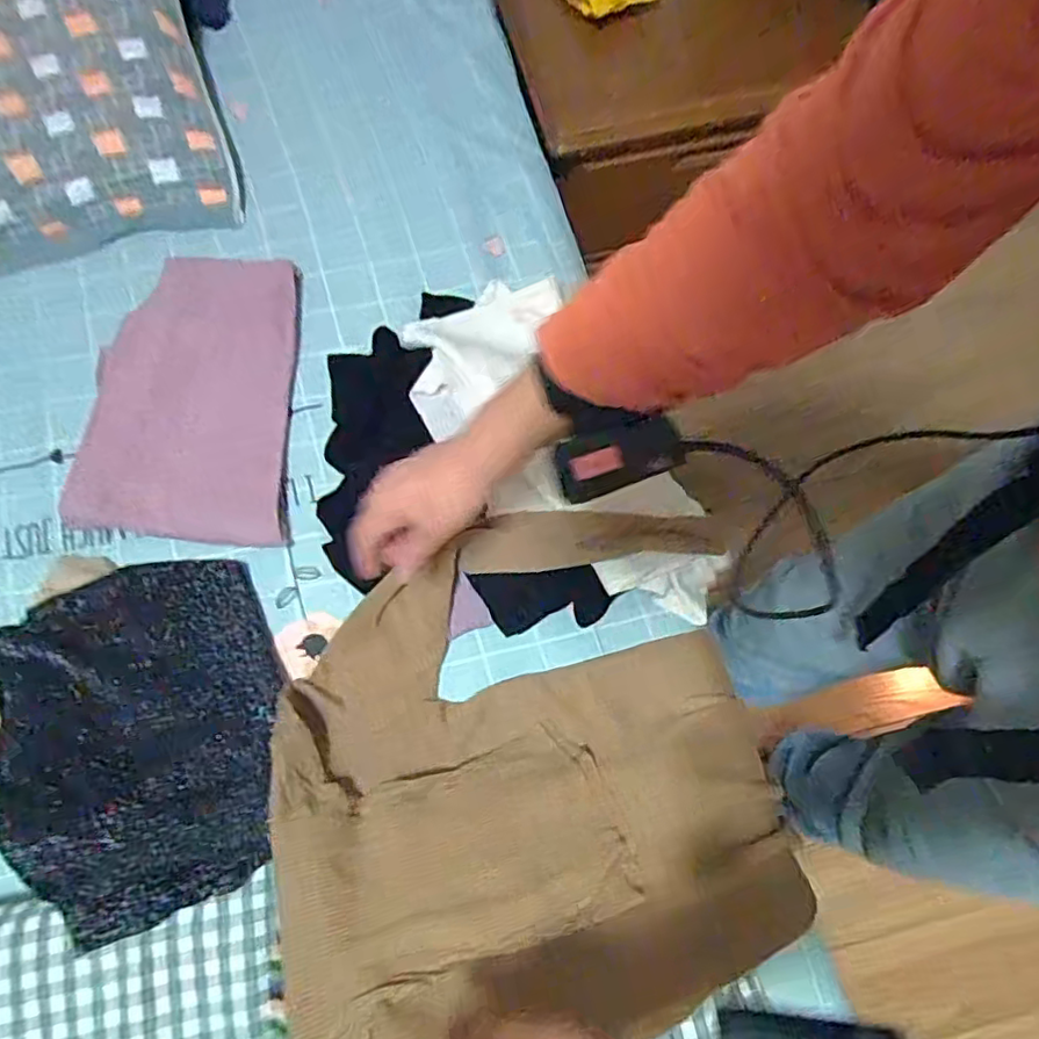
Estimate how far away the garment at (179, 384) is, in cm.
69.1
